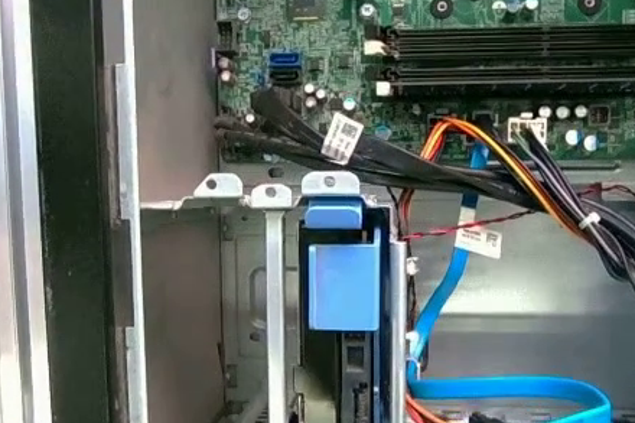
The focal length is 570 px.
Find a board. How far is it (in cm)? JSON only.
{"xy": [286, 3], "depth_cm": 30.2}
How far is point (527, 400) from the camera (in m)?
0.326
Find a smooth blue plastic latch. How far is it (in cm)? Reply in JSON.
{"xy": [344, 285], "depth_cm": 17.3}
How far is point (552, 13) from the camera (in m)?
0.290
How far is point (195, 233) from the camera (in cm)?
28.8
